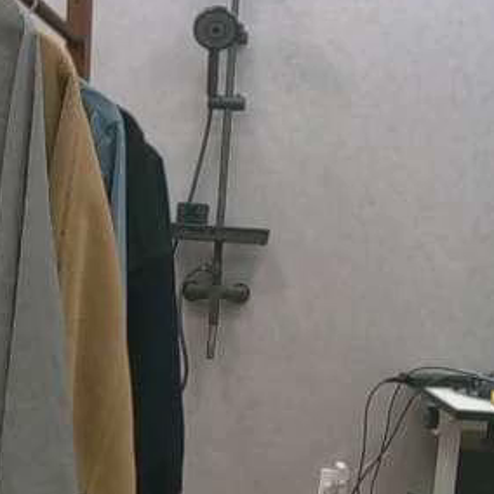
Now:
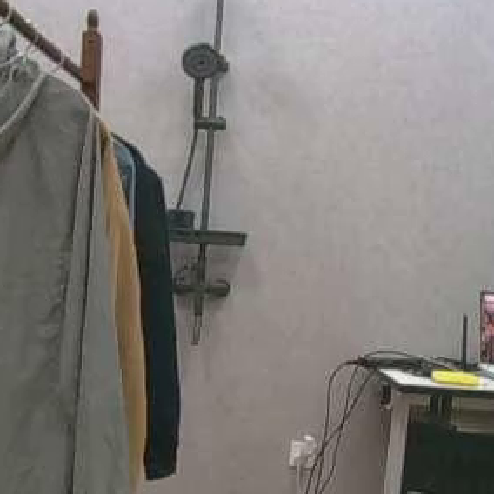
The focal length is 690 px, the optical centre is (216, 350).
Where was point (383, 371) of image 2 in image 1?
[430, 390]
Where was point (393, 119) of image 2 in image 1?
[439, 96]
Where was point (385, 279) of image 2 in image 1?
[429, 282]
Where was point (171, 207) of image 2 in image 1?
[181, 199]
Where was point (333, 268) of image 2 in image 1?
[368, 270]
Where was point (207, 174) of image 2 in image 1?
[224, 162]
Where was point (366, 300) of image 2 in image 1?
[407, 306]
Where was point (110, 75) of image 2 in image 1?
[110, 49]
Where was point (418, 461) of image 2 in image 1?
out of view
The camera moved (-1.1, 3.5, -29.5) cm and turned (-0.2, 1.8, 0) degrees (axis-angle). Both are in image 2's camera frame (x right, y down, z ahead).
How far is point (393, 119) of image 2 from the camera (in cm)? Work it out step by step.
Same point in image 1: (439, 96)
Lens distortion: small
Corrected for the turn = (439, 96) rotated by (0.2, -1.8, 0) degrees = (416, 96)
Shift in x = 416 - 393 = 23 px
Pixels from centre = 416 - 216 = 200 px
Depth = (focal length * move right - pixels from centre * move ahead) / shift = (690 * (-1.1) - 200 * (-29.5)) / 23 = (-759 - (-5900)) / 23 = 5141 / 23 = 223.5 cm
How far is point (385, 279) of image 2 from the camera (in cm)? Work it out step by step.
Same point in image 1: (429, 282)
Lens distortion: small
Corrected for the turn = (429, 282) rotated by (0.2, -1.8, 0) degrees = (406, 280)
Shift in x = 406 - 385 = 21 px
Pixels from centre = 406 - 216 = 190 px
Depth = (focal length * move right - pixels from centre * move ahead) / shift = (690 * (-1.1) - 190 * (-29.5)) / 21 = (-759 - (-5605)) / 21 = 4846 / 21 = 230.8 cm
